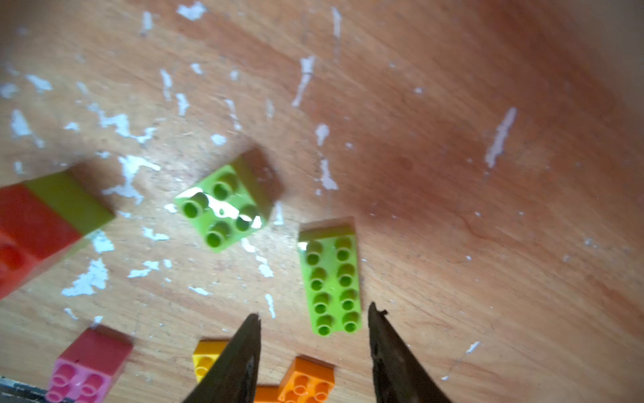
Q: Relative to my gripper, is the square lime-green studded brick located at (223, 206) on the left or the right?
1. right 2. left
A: 2. left
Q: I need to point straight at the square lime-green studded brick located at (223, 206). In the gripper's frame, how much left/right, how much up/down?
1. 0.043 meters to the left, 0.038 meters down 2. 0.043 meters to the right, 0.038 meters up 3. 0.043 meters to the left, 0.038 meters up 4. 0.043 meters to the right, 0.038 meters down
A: 3. 0.043 meters to the left, 0.038 meters up
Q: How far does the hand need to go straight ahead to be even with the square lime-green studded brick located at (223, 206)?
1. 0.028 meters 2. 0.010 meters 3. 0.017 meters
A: 1. 0.028 meters
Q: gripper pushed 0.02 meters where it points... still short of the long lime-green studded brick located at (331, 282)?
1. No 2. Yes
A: 2. Yes
